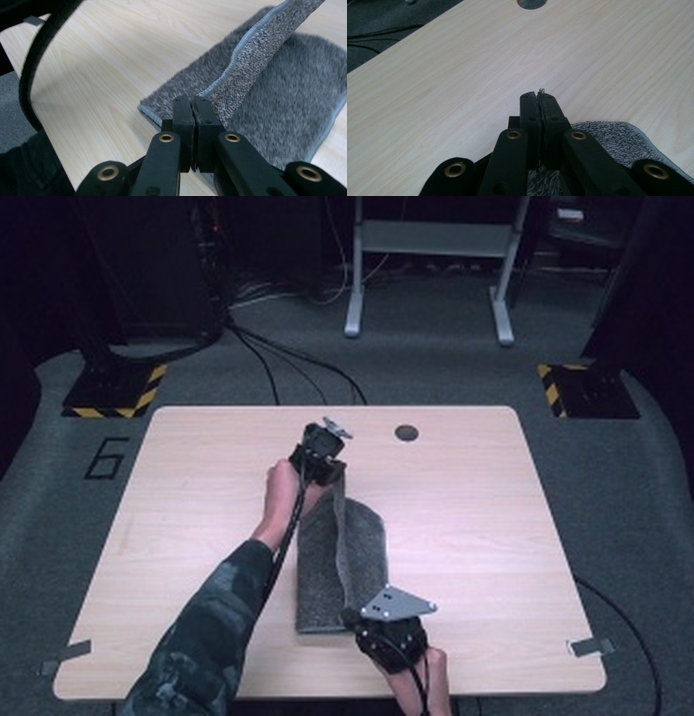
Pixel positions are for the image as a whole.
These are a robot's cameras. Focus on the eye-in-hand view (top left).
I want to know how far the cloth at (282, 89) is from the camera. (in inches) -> Approximately 8.1 in.
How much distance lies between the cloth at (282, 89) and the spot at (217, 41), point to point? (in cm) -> Approximately 11.9 cm.
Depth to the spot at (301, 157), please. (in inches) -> Approximately 6.2 in.
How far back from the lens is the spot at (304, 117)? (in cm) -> Approximately 18.2 cm.
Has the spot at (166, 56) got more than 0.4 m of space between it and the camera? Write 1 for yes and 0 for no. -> 0
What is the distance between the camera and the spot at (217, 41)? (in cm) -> Approximately 27.5 cm.
